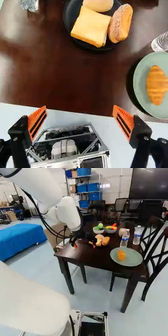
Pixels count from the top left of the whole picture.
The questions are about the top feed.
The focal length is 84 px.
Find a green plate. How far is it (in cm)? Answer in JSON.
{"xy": [141, 82], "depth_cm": 30.7}
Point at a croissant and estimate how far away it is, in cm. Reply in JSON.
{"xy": [157, 85], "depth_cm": 28.2}
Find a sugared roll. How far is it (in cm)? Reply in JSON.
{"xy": [120, 22], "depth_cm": 26.5}
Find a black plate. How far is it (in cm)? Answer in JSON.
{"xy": [68, 16], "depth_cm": 30.6}
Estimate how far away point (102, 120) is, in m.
1.025
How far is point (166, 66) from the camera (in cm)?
32.3
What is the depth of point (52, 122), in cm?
98.3
